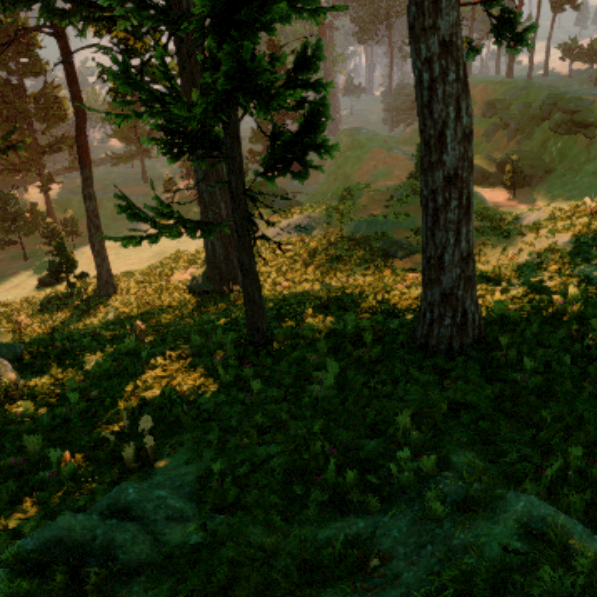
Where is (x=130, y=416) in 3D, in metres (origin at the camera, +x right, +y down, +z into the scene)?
(-2.76, 1.90, 10.08)

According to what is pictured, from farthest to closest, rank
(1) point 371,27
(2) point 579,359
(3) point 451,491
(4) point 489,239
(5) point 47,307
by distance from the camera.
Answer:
(1) point 371,27, (5) point 47,307, (4) point 489,239, (2) point 579,359, (3) point 451,491

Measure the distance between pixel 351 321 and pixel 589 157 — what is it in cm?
3821

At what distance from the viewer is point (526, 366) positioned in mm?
8215

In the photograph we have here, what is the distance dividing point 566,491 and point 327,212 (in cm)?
2779

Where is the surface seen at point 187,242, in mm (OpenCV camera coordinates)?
(-8685, -4837, 44856)

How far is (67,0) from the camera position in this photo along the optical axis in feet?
80.3

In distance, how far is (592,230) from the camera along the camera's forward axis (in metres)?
17.1

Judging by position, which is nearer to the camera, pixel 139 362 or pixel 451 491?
pixel 451 491

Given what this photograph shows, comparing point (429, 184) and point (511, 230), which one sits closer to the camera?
point (429, 184)

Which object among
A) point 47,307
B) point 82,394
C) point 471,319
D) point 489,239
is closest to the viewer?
point 471,319

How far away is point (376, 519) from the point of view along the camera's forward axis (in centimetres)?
573

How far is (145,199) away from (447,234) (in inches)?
2430

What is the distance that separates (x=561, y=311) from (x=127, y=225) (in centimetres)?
5450

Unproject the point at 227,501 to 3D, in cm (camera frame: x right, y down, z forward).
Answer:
(-74, 226, 678)

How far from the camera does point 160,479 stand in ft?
25.1

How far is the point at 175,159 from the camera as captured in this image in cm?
1167

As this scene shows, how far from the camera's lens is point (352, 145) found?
55749 millimetres

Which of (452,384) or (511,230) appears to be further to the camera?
(511,230)

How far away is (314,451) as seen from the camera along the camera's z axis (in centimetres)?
754

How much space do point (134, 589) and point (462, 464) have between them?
3541 millimetres

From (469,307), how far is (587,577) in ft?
19.9

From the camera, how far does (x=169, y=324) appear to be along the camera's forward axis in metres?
20.6
